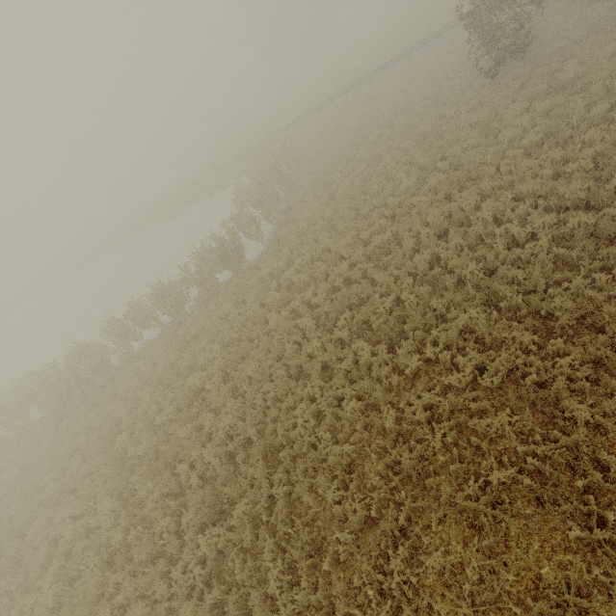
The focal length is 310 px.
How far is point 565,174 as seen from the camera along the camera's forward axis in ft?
31.2

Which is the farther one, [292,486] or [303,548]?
[292,486]

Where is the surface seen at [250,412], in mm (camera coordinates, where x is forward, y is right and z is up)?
(9553, -1795, -3231)

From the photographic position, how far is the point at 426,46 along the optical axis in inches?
998

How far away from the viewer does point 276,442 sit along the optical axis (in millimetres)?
7867

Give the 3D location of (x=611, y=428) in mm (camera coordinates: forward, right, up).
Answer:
(5283, 5194, -2064)

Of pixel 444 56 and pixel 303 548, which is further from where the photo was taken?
pixel 444 56

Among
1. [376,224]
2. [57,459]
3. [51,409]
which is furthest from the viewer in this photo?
[51,409]

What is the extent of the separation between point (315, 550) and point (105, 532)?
22.1ft

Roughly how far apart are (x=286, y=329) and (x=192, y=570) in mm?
6750

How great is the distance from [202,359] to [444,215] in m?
10.4

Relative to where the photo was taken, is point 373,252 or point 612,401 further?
point 373,252

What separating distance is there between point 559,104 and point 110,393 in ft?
71.3

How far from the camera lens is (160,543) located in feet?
26.6

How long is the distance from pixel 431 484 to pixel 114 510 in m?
9.59

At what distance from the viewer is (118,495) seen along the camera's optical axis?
9696 millimetres

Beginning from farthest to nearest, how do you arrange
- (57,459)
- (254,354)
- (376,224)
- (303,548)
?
(57,459)
(376,224)
(254,354)
(303,548)

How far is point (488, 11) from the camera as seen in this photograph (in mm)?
14033

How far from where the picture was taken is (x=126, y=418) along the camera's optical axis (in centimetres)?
1188

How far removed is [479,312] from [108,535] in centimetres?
1210

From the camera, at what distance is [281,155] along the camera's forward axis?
23003mm
